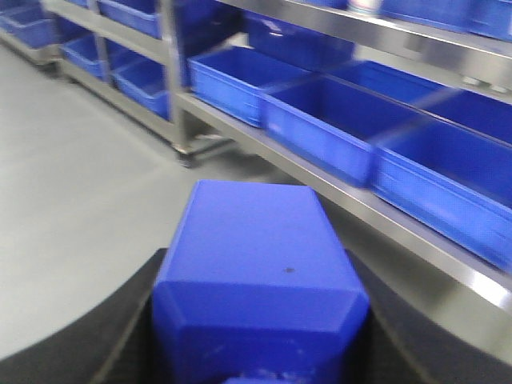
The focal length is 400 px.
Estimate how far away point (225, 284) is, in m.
0.090
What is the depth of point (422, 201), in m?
0.997
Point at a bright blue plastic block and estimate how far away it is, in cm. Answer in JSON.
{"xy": [260, 298], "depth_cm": 8.9}
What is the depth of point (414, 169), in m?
0.967
